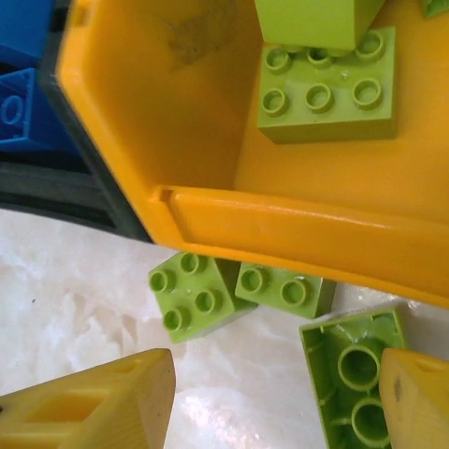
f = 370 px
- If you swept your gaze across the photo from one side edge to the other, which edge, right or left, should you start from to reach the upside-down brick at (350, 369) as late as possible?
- left
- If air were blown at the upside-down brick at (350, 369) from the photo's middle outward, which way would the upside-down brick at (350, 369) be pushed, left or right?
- right
